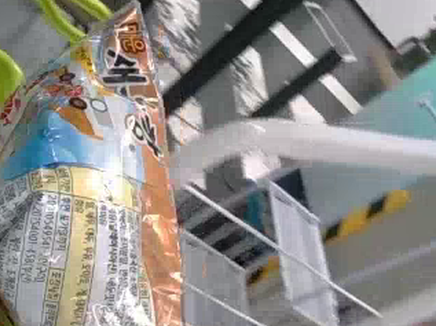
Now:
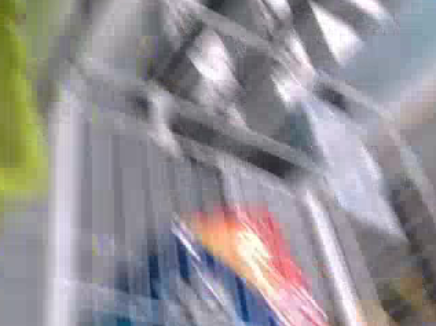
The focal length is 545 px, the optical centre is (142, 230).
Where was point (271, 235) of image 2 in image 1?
out of view
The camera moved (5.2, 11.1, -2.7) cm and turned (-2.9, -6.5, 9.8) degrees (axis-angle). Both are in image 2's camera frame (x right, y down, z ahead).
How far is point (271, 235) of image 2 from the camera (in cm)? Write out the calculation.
Same point in image 1: out of view, so can't triangulate
Depth by eye ≈ 45.5 cm
